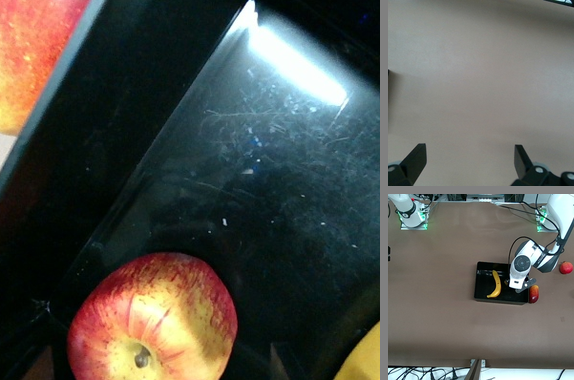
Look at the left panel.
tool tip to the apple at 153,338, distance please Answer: ~26 millimeters
